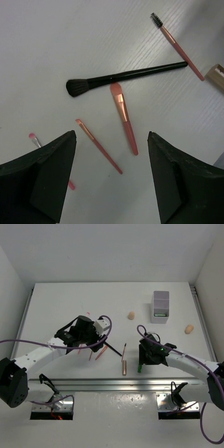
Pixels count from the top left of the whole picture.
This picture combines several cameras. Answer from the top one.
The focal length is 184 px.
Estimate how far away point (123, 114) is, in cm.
26.0
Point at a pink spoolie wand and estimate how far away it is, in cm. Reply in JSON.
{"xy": [179, 46], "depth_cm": 25.6}
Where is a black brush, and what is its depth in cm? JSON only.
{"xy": [122, 77], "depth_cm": 25.7}
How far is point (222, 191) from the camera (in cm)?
4.8
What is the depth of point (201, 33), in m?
0.255
